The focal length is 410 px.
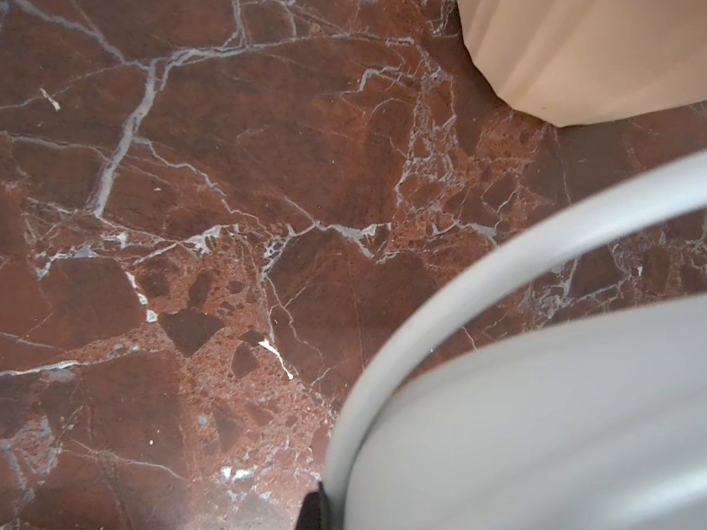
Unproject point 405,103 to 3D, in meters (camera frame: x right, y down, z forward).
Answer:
(0.030, -0.091, 0.256)

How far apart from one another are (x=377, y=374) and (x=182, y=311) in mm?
172

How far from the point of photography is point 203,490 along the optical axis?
21.5 centimetres

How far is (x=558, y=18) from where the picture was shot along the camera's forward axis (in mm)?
193

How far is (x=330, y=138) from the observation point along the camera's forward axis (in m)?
0.242

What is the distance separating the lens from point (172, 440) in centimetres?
21.1

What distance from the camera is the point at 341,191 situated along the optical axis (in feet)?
0.795

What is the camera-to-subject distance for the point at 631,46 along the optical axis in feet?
0.599

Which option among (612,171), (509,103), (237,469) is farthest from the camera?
(612,171)

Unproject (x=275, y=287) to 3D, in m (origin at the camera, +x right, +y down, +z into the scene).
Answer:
(-0.045, 0.012, 0.230)

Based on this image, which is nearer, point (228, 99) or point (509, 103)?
point (228, 99)

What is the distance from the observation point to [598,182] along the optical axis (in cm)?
29.5

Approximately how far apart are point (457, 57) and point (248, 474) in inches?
10.42

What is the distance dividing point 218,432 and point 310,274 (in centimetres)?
9.6

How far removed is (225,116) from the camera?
0.739ft

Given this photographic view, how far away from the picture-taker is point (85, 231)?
0.203 metres

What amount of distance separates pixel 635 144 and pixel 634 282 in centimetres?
9.1

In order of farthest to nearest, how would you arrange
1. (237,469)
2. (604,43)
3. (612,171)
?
(612,171), (237,469), (604,43)

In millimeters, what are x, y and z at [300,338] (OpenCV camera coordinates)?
(-31, 39, 233)

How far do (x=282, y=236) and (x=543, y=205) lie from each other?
0.571ft

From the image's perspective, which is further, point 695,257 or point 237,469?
point 695,257

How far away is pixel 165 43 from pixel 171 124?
0.132 feet

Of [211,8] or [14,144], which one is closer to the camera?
[14,144]
